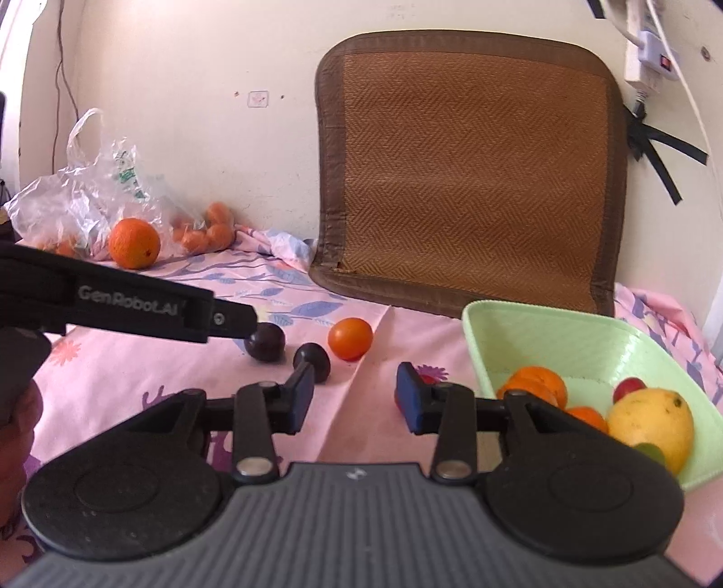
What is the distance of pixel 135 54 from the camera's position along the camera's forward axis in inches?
16.30

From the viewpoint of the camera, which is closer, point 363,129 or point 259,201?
point 363,129

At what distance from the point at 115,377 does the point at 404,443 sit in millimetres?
191

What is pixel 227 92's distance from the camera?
409 millimetres

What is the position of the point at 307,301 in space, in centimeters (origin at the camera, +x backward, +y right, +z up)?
(-32.5, -4.4, -1.1)

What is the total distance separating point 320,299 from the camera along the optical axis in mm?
332

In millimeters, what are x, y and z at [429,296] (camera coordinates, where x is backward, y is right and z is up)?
(-344, 79, -6)

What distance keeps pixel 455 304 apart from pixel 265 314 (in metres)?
0.187

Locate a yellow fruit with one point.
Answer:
(651, 428)

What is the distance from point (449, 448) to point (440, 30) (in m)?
0.424

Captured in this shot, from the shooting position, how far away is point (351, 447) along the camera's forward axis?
6.44 inches

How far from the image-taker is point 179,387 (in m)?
0.187

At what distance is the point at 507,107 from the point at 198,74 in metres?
0.442

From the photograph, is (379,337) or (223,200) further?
(223,200)

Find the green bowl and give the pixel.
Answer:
(497, 312)

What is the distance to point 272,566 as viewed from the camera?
0.111 ft

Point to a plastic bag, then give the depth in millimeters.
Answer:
(86, 199), 369 millimeters

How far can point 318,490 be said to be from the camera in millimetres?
51

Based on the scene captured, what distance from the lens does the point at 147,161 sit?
48.7 cm

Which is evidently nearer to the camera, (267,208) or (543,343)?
(543,343)
